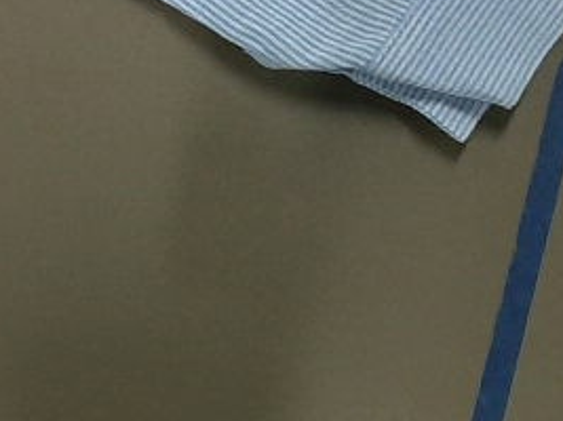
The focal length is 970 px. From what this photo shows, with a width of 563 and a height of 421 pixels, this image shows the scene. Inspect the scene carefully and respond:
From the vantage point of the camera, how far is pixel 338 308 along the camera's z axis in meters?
0.31

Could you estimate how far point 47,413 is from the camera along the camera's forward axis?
0.32 meters

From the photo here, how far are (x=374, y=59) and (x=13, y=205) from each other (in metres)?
0.12

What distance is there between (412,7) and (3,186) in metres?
0.14

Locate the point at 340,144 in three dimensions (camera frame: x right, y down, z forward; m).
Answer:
(0.019, -0.022, 0.316)

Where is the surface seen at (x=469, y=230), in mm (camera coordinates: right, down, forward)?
(61, 6, 312)

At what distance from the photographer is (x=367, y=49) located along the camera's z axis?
30.5 cm

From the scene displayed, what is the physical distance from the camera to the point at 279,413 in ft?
1.03

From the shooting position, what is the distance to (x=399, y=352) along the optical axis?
1.023ft

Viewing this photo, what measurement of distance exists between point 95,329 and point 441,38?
0.14 metres

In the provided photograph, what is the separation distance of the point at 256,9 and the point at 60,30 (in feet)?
0.21

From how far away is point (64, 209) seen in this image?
1.045 ft

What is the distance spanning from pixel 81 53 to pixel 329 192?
0.09 meters

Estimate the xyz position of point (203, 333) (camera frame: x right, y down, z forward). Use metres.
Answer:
(-0.025, 0.039, 0.315)

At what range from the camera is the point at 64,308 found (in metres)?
0.32

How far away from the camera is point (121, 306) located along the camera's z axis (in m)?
0.32

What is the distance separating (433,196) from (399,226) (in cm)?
1.5

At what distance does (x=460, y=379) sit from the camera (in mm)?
311
